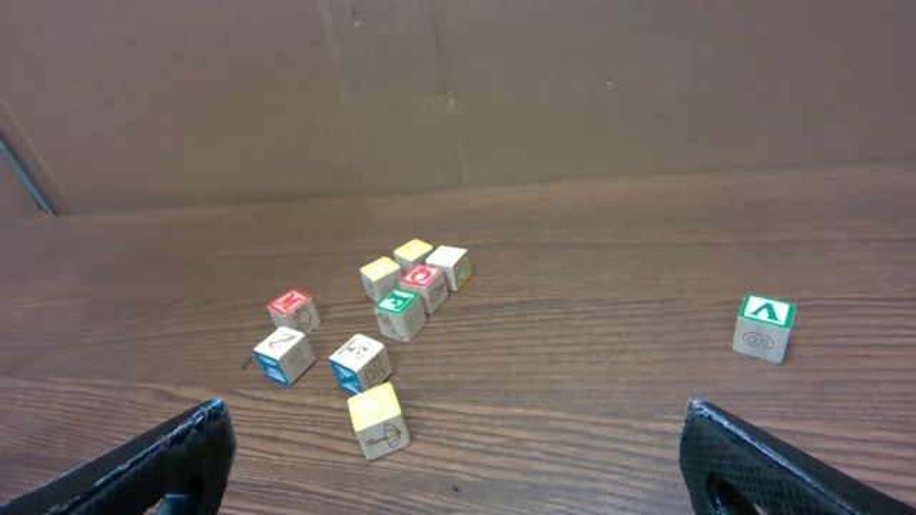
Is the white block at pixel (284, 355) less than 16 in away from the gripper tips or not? yes
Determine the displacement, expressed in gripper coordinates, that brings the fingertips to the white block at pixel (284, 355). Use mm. Move the gripper 131 mm left, 145 mm down and 216 mm forward.
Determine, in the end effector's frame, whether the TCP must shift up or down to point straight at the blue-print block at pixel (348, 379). You'd move down.
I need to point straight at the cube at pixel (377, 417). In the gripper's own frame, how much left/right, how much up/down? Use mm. The sideways and vertical offset from the gripper's axis to the cube at pixel (377, 417) is 48 mm left and 138 mm down.
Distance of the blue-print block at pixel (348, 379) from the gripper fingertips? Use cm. About 26.0 cm straight-line.
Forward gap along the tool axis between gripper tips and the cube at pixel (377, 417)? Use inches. Approx. 5.7 in.
